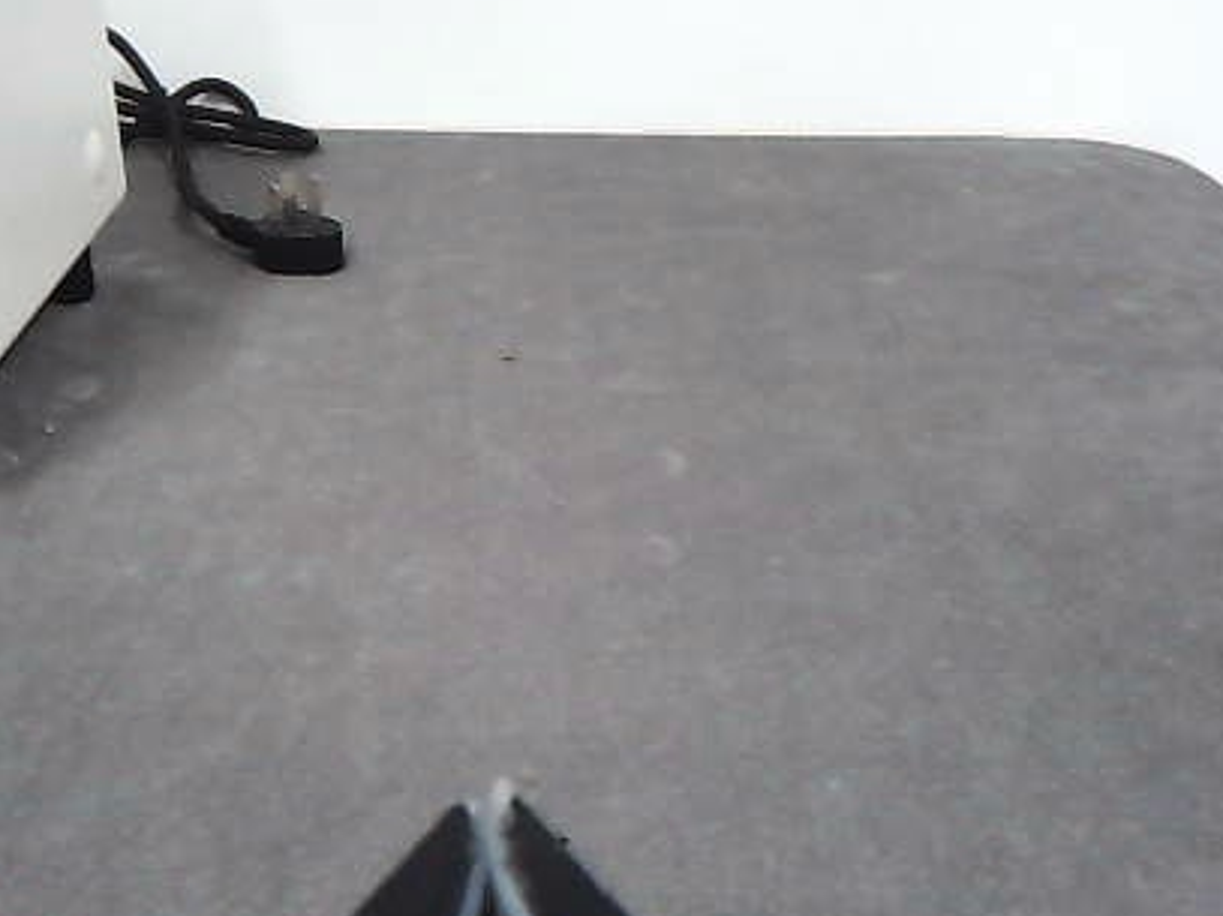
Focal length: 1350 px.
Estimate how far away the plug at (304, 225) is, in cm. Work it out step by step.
Real size ≈ 3.5 cm
Edge pixels: (253, 225), (338, 225)
Apparent size = 338 - 253 = 85 px
Depth = focal length * real size / apparent size = 1350 * 3.5 / 85 = 55.6 cm
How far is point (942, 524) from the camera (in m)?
0.404
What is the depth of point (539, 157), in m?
0.690
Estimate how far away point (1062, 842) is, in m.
0.297
